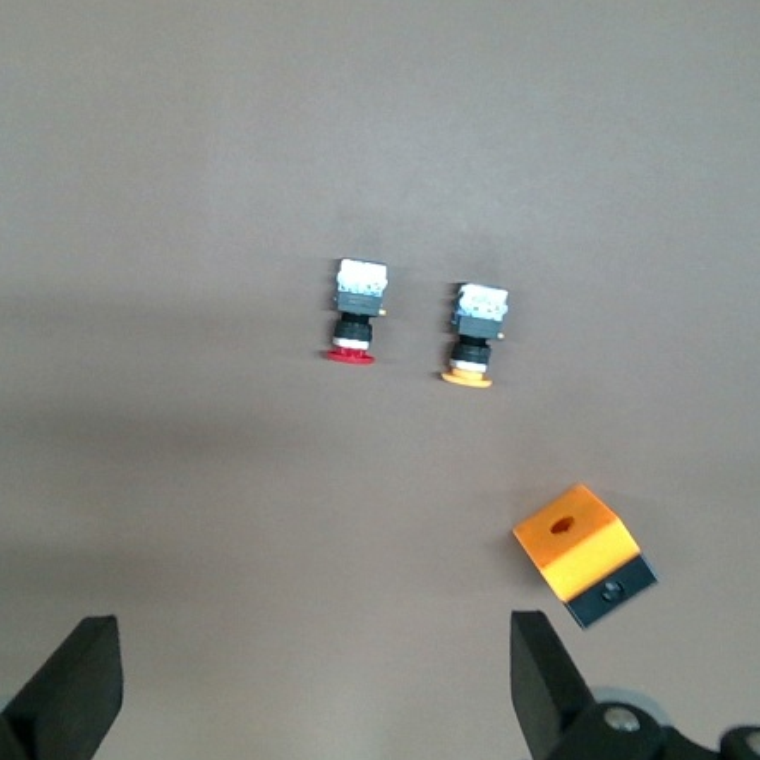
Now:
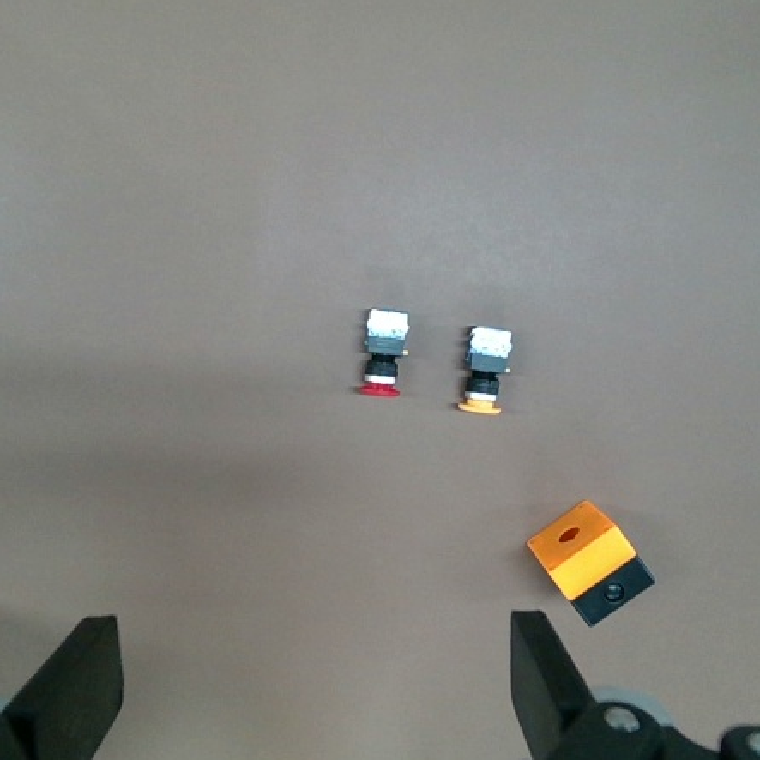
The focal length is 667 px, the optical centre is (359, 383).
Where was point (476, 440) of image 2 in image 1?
[460, 415]
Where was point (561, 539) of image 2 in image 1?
[553, 530]
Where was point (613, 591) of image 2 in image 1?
[611, 590]
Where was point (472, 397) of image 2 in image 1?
[459, 366]
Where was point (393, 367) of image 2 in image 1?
[367, 330]
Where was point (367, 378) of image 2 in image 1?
[336, 341]
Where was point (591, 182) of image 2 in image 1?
[607, 115]
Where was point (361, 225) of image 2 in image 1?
[332, 156]
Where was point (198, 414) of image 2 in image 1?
[134, 380]
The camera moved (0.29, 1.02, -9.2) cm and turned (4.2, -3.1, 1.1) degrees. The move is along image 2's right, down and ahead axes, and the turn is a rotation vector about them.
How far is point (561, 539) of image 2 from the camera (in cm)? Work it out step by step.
Same point in image 1: (553, 530)
Lens distortion: small
With the camera's turn undone = (553, 530) rotated by (-4.2, 3.1, -1.1) degrees = (600, 581)
Disparity in y = 581 - 539 = 42 px
Pixels from centre = 581 - 383 = 198 px
Depth = (focal length · move down - pixels from centre · move ahead) / disparity = (667 · 1.02 - 198 · (-9.2)) / 42 = (680.34 - (-1821.6)) / 42 = 2501.94 / 42 = 59.6 cm
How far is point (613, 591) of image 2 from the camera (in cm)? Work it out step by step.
Same point in image 1: (611, 590)
Lens distortion: small
With the camera's turn undone = (611, 590) rotated by (-4.2, 3.1, -1.1) degrees = (665, 645)
Disparity in y = 645 - 591 = 54 px
Pixels from centre = 645 - 383 = 262 px
Depth = (focal length · move down - pixels from centre · move ahead) / disparity = (667 · 1.02 - 262 · (-9.2)) / 54 = (680.34 - (-2410.4)) / 54 = 3090.74 / 54 = 57.2 cm
